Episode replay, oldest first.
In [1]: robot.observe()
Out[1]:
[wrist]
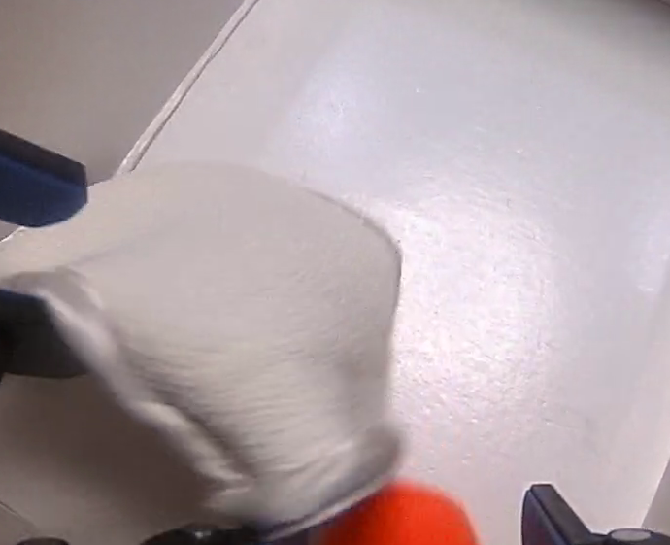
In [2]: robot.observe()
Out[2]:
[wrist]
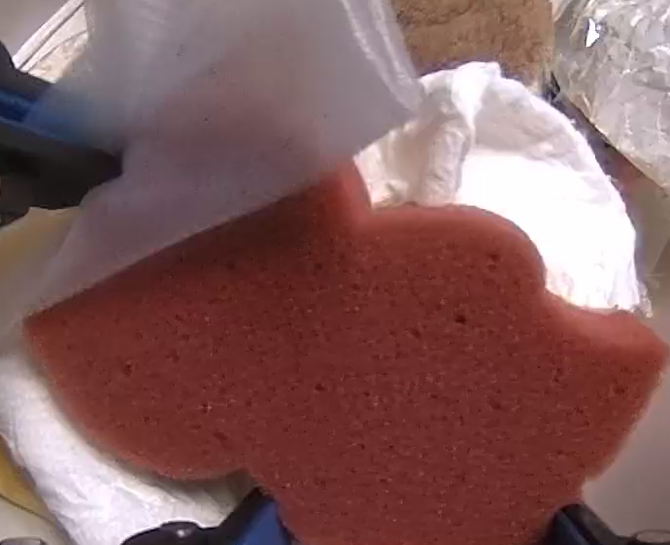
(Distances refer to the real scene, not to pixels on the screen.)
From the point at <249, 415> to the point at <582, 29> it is 13.5 cm.
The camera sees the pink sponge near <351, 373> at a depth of 13.0 cm.
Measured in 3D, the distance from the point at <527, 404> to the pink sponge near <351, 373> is 3.2 cm.
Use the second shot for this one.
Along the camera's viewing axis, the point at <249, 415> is 13.4 cm out.
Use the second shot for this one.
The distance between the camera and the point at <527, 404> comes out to 12.5 cm.
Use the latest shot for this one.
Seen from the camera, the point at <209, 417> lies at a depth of 13.6 cm.
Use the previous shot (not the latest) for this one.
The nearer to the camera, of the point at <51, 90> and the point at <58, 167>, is the point at <58, 167>.
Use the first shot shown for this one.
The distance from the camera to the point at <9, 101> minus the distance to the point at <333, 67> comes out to -8.7 cm.
